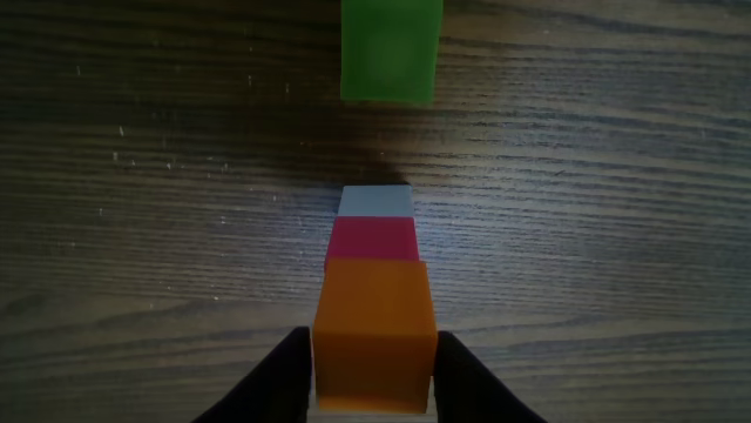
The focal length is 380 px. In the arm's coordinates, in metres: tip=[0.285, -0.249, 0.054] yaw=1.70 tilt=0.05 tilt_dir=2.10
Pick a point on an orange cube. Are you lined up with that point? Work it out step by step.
Orange cube: at (373, 328)
Going straight down, the gripper lands at: (368, 353)
Error right in the picture ~ 0.002 m
Error up in the picture ~ 0.019 m
Picture right, in the arm's axes = (cos(yaw), sin(yaw)) = (cos(1.70), sin(1.70)) = (-0.129, 0.992)
Picture up, in the arm's axes = (-sin(yaw), cos(yaw)) = (-0.992, -0.129)
Move = error right * picture right + error up * picture up = 0.002 * (-0.129, 0.992) + 0.019 * (-0.992, -0.129) = (-0.019, 0.000) m
New position = tip + move = (0.285, -0.249) + (-0.019, 0.000) = (0.266, -0.249) m
Distance to move = sqrt((-0.019)**2 + 0.000**2) = 0.019 m
Lined up (within 0.02 m)? 0.019 < 0.02, so yes
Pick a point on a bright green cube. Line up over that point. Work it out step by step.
Bright green cube: at (390, 27)
Going straight down, the gripper lands at: (368, 353)
Error right in the picture ~ 0.007 m
Error up in the picture ~ 0.075 m
Picture right, in the arm's axes = (cos(yaw), sin(yaw)) = (cos(1.70), sin(1.70)) = (-0.129, 0.992)
Picture up, in the arm's axes = (-sin(yaw), cos(yaw)) = (-0.992, -0.129)
Move = error right * picture right + error up * picture up = 0.007 * (-0.129, 0.992) + 0.075 * (-0.992, -0.129) = (-0.075, -0.003) m
New position = tip + move = (0.285, -0.249) + (-0.075, -0.003) = (0.210, -0.252) m
Distance to move = sqrt((-0.075)**2 + (-0.003)**2) = 0.075 m
Lined up to begin with (within 0.02 m)? 0.075 >= 0.02, so no
